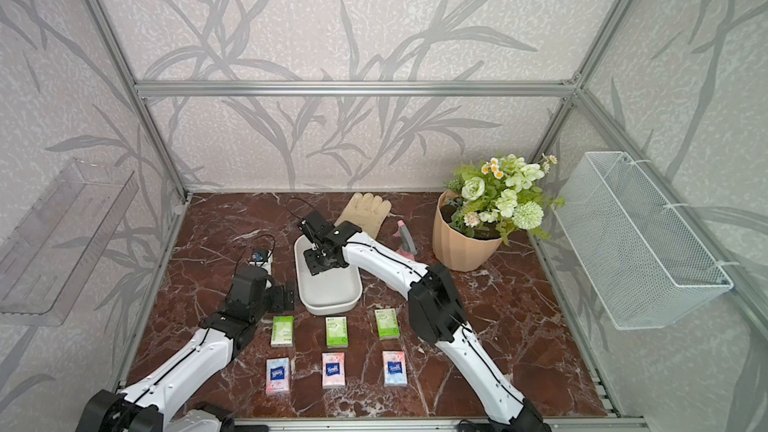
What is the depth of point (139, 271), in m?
1.025
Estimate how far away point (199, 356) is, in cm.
53.8
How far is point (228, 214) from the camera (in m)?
1.173
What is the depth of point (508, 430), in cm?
65.3
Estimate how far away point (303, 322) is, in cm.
93.0
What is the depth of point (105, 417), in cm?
41.4
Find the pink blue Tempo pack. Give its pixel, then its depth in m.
(278, 370), 0.822 m
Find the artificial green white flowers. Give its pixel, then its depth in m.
(474, 197), 0.860 m
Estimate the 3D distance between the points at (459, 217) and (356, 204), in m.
0.360
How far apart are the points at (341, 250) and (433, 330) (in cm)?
23.7
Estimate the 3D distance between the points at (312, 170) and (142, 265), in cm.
59.7
